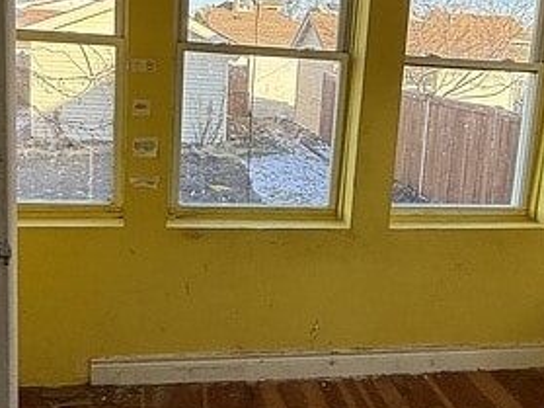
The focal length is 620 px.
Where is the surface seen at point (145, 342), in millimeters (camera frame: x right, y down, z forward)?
(-510, 549, 2570)

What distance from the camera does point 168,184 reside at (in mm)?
2450

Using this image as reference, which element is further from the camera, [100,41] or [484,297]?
[484,297]

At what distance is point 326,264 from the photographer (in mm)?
2635

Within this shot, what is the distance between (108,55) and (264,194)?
84 cm

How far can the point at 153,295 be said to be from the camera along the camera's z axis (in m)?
2.52

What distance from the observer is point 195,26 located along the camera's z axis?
7.80 feet

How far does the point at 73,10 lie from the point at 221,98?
0.64m

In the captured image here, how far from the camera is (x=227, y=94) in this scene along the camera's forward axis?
8.10 ft

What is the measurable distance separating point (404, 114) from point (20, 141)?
5.05ft

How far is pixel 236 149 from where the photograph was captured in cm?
255

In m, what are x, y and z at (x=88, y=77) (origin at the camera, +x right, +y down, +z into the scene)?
(-0.70, -0.49, 2.34)

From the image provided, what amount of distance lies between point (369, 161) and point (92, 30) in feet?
3.94

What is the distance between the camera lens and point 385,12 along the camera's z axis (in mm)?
2395

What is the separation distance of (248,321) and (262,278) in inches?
7.6

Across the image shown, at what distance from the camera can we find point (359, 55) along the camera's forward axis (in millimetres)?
2460

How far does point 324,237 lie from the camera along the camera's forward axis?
260cm

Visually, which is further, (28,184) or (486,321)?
(486,321)

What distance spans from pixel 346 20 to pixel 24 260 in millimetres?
1569

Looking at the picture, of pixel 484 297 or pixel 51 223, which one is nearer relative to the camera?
pixel 51 223

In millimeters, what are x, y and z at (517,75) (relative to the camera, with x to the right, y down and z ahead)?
(1089, -575, 2729)
